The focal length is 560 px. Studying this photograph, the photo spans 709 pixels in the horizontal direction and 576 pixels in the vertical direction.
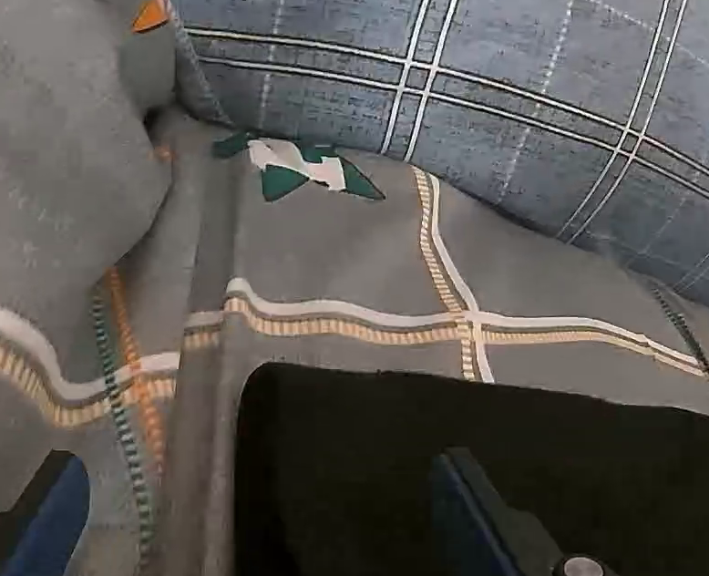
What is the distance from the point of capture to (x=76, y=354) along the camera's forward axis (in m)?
0.17

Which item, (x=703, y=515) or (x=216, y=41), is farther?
(x=216, y=41)

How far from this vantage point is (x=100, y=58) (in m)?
0.19

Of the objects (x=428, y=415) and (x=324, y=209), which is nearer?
(x=428, y=415)

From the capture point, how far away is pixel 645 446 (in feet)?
0.76

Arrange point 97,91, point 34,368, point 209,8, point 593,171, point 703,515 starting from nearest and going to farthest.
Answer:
point 34,368 → point 97,91 → point 703,515 → point 209,8 → point 593,171

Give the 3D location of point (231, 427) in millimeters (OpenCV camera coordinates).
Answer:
(-41, 47, 182)

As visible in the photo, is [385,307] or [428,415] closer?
[428,415]

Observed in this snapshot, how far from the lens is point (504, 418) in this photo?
0.693ft

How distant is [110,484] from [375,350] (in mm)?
125

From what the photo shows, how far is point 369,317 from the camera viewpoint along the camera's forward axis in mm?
249

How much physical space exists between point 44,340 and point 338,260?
149 millimetres

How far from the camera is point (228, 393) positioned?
190 millimetres

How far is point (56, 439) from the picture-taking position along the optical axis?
0.15m

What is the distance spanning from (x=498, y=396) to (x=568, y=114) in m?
0.20

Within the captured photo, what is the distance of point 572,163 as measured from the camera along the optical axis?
1.135ft

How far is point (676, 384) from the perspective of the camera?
0.32 meters

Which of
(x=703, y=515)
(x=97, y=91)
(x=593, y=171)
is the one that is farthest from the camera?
(x=593, y=171)

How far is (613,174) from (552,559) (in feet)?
1.09

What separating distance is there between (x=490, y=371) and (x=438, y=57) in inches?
6.62

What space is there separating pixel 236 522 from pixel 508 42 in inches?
10.95

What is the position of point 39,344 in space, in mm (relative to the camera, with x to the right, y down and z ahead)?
(-89, 16, 141)

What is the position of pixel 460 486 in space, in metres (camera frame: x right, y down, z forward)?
(0.023, 0.040, 0.108)
